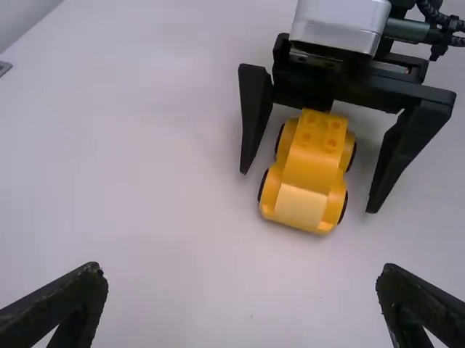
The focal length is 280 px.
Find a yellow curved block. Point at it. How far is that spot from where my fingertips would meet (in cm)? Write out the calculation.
Where the fingertips would meet: at (240, 279), depth ≈ 9.5 cm
Yellow curved block: at (304, 192), depth ≈ 19.1 cm
Ahead = object depth − fingertip depth = 19.1 − 9.5 = 9.6 cm
Right of the fingertips ≈ 4.3 cm
Down from the fingertips ≈ -2.4 cm
Distance = √(ahead² + right² + down²) = √(9.6² + 4.3² + (-2.4)²) = 10.8 cm
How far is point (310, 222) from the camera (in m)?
0.194
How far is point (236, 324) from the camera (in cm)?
18.3
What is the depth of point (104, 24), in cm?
36.7
